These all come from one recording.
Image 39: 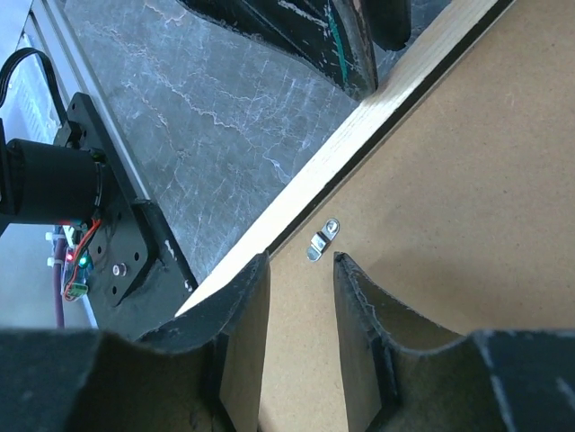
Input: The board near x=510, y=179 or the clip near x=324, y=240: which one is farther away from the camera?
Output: the clip
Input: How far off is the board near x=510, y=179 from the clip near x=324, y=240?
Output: 80 millimeters
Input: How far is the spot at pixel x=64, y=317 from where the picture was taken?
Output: 364 millimeters
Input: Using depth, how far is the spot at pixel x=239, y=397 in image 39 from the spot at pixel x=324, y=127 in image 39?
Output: 144 millimeters
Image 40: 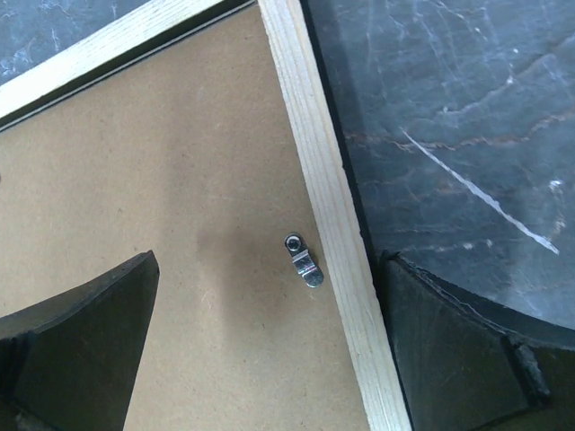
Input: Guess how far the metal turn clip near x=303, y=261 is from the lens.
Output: 159 millimeters
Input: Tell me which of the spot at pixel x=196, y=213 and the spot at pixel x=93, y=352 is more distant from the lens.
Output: the spot at pixel x=196, y=213
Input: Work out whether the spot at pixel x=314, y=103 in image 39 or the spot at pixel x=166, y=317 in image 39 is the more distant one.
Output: the spot at pixel x=166, y=317 in image 39
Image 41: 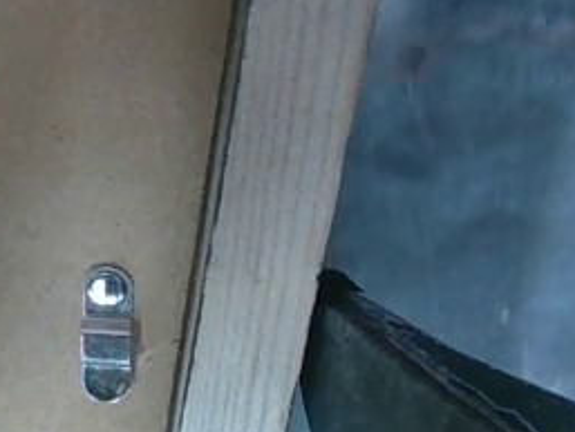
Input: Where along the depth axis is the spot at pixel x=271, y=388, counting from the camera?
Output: 144 millimeters
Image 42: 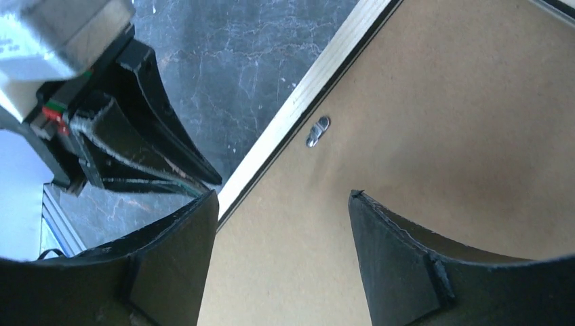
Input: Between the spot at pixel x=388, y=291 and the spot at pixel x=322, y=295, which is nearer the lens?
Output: the spot at pixel x=388, y=291
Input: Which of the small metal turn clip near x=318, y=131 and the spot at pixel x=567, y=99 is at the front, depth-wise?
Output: the spot at pixel x=567, y=99
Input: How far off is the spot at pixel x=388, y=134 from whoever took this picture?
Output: 158 millimeters
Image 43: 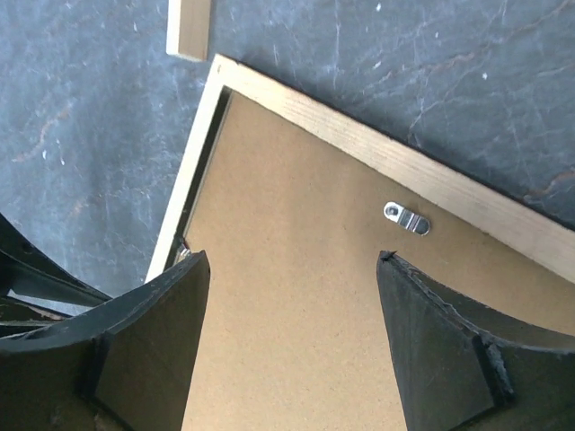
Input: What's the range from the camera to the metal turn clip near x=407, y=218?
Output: 177 millimeters
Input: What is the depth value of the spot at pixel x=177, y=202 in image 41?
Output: 146 millimeters
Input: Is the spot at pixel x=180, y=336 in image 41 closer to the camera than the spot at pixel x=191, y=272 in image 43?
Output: no
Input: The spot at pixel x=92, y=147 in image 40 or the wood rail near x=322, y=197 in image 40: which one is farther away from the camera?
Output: the spot at pixel x=92, y=147 in image 40
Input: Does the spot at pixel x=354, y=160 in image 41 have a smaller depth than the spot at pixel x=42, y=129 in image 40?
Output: yes
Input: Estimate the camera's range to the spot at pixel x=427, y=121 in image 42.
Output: 146 millimeters
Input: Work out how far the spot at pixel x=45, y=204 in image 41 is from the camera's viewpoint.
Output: 145 millimeters
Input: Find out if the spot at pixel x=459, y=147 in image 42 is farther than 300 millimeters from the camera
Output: no
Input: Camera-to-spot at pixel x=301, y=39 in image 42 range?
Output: 198 millimeters
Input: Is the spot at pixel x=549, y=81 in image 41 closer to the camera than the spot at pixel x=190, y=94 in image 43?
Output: yes
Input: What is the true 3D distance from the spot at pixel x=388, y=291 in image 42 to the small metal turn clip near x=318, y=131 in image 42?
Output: 109 millimeters
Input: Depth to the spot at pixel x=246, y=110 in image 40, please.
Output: 167 millimeters
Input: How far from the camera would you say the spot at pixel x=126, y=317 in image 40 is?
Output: 114 millimeters
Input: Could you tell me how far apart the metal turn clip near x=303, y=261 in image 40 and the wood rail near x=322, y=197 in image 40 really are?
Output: 28 millimeters
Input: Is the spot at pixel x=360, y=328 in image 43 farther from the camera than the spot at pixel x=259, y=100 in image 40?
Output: yes
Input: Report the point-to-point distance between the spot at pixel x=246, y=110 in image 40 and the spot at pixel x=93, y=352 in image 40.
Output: 113 millimeters
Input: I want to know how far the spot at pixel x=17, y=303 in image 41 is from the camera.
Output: 150 millimeters
